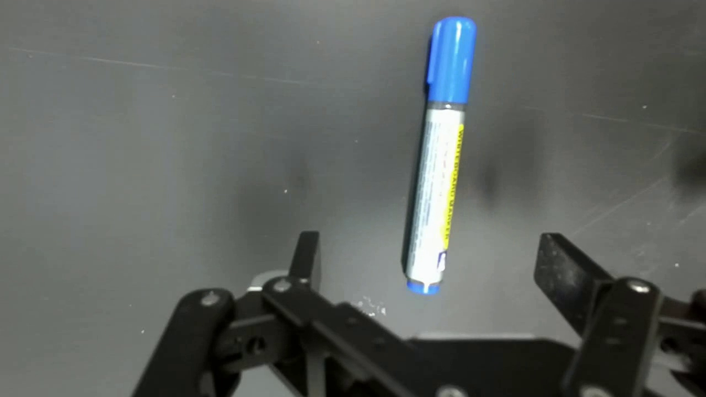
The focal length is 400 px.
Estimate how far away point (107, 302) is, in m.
0.216
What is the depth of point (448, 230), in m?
0.201
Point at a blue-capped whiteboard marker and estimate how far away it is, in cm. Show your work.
Pixel: (454, 29)
Opposite edges: (421, 152), (459, 157)
Size in the image = sqrt((459 - 421)^2 + (157 - 152)^2) = 38 px
Actual size ≈ 1.8 cm
Distance = focal length * actual size / size in the image = 400 * 1.8 / 38 = 18.9 cm
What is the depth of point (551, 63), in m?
0.195
